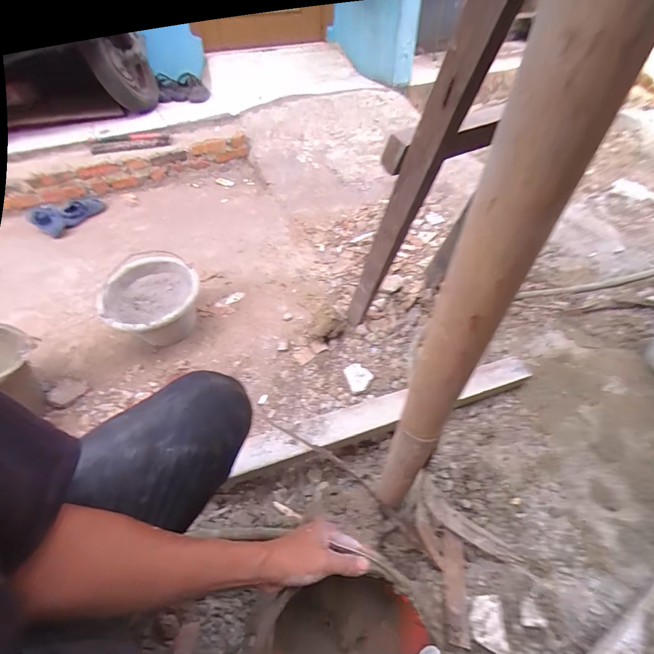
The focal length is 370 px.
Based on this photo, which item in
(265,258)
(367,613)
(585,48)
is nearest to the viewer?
(585,48)

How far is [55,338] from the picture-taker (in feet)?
3.513

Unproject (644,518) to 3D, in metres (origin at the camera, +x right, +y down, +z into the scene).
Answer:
(0.550, 0.331, 0.635)

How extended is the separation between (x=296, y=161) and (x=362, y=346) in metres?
0.997

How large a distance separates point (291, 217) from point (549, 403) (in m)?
1.116

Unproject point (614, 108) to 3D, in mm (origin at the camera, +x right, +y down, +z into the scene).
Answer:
(157, -120, 201)

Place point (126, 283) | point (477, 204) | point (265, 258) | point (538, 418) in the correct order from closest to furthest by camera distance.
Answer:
point (477, 204) → point (538, 418) → point (126, 283) → point (265, 258)

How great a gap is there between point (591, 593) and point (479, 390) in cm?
38.1

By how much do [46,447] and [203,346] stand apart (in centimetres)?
75.8

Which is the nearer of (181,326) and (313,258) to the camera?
(181,326)

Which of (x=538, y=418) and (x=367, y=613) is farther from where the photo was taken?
(x=538, y=418)

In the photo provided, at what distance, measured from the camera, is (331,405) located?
0.949 m

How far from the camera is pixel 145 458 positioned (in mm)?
403

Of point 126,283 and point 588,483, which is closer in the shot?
point 588,483

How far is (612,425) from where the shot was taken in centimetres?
77.6

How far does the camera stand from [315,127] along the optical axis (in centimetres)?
177.3

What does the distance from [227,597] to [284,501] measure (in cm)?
20.2

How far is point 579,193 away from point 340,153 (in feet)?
3.362

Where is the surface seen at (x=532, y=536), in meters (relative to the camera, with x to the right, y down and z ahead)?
(0.367, 0.374, 0.656)

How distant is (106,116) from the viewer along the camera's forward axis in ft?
5.188

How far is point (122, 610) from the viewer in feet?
1.147

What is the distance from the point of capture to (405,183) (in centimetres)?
69.9

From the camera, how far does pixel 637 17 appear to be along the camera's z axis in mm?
164
